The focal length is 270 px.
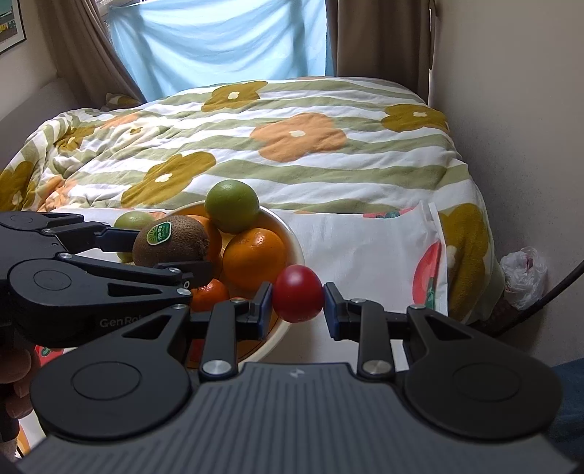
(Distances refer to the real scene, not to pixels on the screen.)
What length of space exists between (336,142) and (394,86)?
0.579m

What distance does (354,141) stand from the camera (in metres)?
0.738

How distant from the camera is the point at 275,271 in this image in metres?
0.225

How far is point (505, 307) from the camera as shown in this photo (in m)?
0.506

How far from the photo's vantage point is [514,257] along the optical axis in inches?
20.23

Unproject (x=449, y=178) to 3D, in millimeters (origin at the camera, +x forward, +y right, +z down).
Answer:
(566, 365, -108)

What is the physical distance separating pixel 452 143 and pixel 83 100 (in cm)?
206.4

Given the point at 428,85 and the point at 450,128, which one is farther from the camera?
the point at 428,85

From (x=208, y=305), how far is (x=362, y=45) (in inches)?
51.81

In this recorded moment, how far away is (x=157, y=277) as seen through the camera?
123 mm

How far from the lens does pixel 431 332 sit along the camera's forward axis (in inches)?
2.71

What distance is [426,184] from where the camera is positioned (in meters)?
0.577

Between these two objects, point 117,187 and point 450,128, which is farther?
point 450,128

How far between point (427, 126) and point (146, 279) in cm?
83.7

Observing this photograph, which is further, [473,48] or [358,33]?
[358,33]

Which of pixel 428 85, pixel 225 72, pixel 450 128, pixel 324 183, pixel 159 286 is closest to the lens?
pixel 159 286

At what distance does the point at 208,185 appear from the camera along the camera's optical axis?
64.2 cm

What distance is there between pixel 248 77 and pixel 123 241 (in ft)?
4.819

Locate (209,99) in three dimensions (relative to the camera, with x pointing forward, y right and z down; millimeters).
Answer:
(1071, -378, -551)

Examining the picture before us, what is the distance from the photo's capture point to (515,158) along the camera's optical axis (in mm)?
570

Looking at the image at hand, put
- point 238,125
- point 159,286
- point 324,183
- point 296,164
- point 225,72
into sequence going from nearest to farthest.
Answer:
1. point 159,286
2. point 324,183
3. point 296,164
4. point 238,125
5. point 225,72

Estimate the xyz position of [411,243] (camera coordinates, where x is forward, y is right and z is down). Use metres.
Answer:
(0.259, 0.119, 0.020)

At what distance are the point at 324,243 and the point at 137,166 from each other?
0.802 meters
